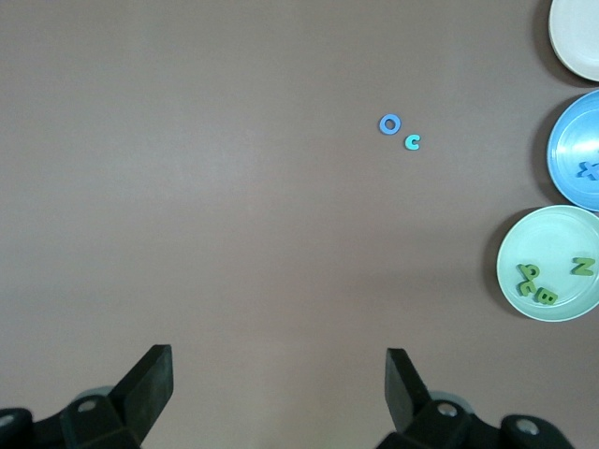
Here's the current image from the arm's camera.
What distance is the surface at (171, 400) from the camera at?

0.678 meters

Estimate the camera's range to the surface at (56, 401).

0.685 meters

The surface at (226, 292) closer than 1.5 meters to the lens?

yes

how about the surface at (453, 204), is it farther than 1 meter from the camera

no

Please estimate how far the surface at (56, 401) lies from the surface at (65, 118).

0.529 meters

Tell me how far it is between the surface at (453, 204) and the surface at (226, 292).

0.425 meters

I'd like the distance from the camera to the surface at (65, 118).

0.627 meters

